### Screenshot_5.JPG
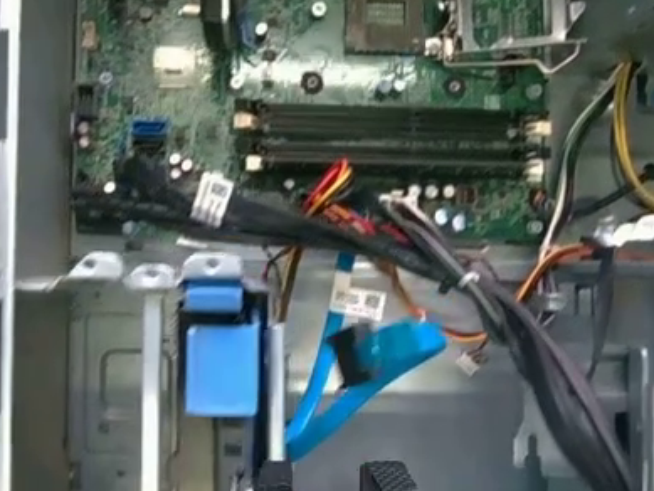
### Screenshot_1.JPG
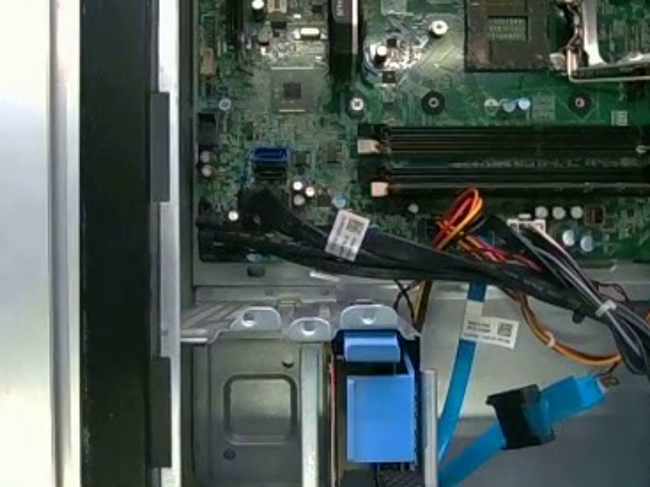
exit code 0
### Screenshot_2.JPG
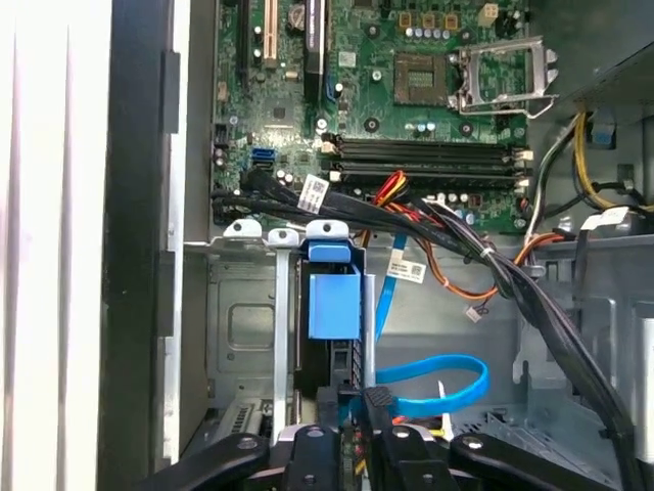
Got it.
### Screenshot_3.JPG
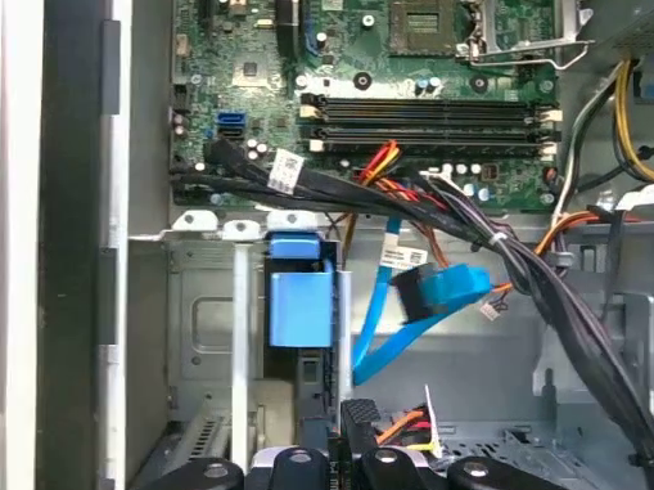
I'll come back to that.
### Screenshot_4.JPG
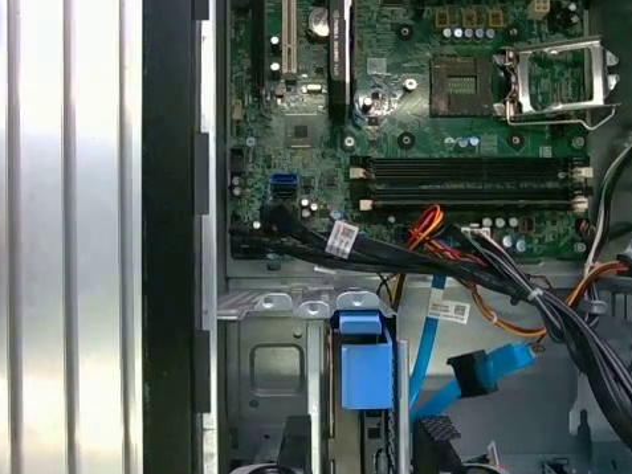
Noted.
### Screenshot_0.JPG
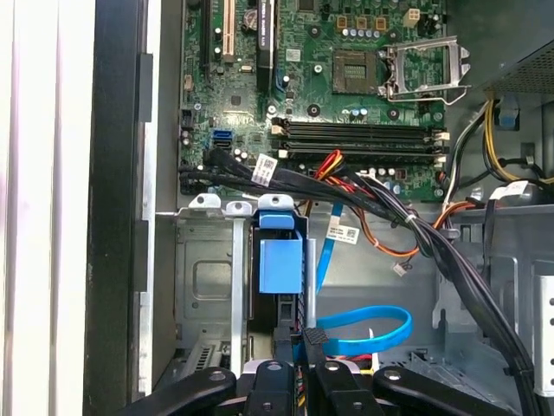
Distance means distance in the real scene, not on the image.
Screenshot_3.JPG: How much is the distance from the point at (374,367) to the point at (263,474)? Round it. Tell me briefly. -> 12cm
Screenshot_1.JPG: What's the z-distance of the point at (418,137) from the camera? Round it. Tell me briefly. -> 35cm or so.
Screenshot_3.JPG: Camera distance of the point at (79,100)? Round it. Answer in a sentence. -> I'd estimate 16cm.
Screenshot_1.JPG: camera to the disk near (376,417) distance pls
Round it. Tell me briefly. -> About 21cm.
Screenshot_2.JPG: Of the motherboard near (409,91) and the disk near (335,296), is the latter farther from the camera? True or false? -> false
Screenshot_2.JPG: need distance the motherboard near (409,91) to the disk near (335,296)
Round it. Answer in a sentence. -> It comes to 21cm.
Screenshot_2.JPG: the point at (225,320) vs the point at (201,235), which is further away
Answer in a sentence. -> The point at (225,320), it's more distant.
